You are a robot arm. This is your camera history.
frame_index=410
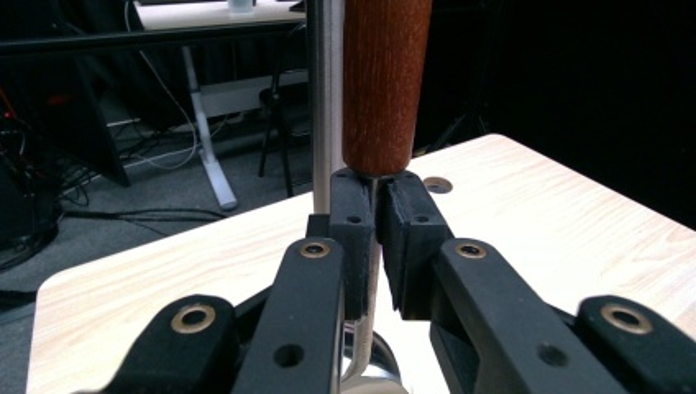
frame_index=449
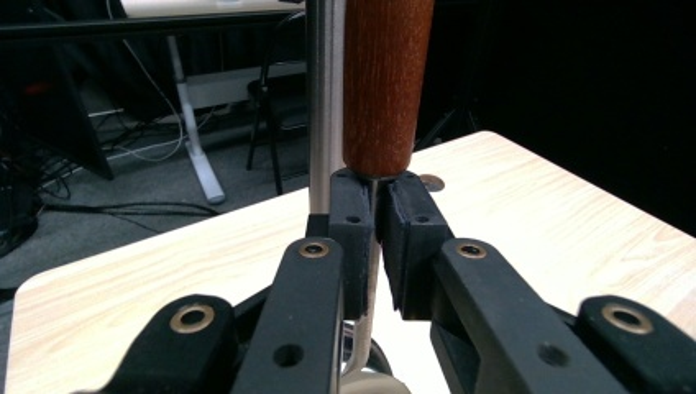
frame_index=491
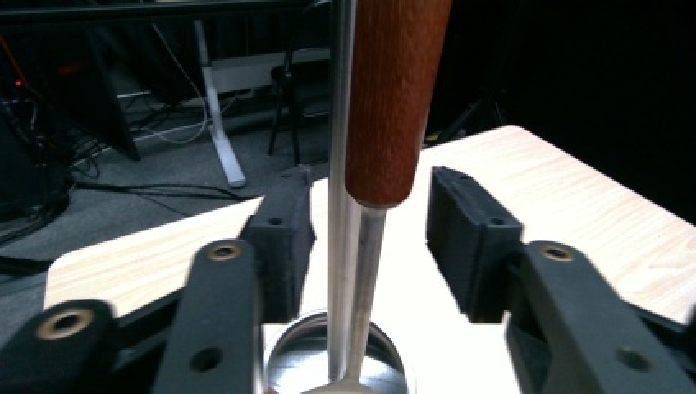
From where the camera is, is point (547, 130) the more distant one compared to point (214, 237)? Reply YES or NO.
YES
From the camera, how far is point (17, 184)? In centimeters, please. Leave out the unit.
125.3
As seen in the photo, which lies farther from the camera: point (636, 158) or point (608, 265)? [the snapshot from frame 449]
point (636, 158)
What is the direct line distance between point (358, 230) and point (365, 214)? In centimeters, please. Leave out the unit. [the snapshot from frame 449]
0.6
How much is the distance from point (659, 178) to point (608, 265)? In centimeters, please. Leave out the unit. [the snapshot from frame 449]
79.5
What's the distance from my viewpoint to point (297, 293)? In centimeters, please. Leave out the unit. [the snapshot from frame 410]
6.3
